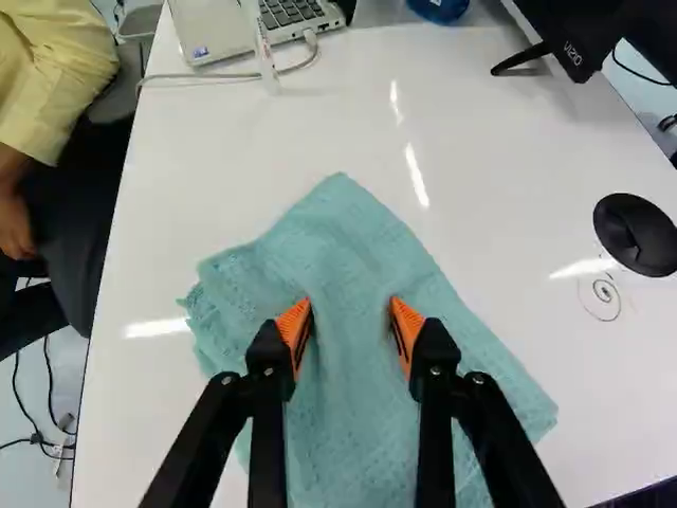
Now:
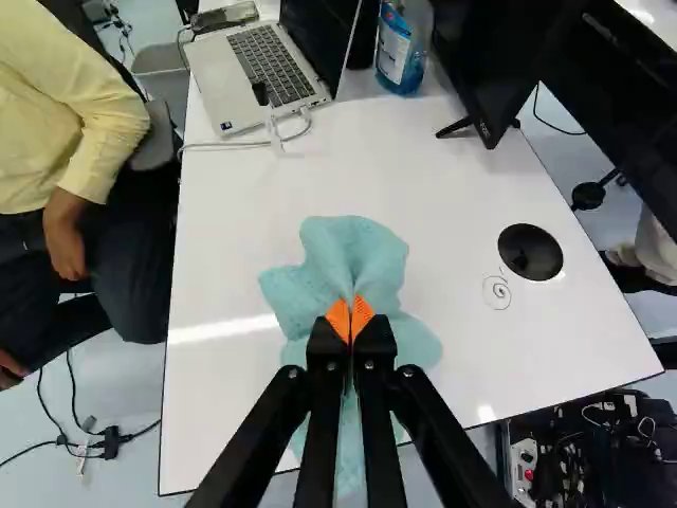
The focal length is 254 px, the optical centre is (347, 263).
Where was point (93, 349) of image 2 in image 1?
[70, 340]
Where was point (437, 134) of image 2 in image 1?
[493, 70]
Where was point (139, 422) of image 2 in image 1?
hidden
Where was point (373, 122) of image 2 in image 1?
[404, 53]
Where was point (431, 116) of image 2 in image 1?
[482, 49]
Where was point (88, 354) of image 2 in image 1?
[65, 344]
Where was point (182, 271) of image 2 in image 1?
[118, 248]
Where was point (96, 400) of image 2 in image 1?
[74, 396]
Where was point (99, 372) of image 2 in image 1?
[78, 364]
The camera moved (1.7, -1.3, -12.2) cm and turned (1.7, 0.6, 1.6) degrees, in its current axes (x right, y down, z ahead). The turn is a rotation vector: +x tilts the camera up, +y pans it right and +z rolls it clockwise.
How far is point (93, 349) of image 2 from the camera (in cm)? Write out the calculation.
In image 1: (70, 340)
Lens distortion: too large to triangulate
Depth ≈ 105.9 cm
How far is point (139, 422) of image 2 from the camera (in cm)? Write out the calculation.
In image 1: hidden, so can't triangulate
Depth ≈ 95.6 cm
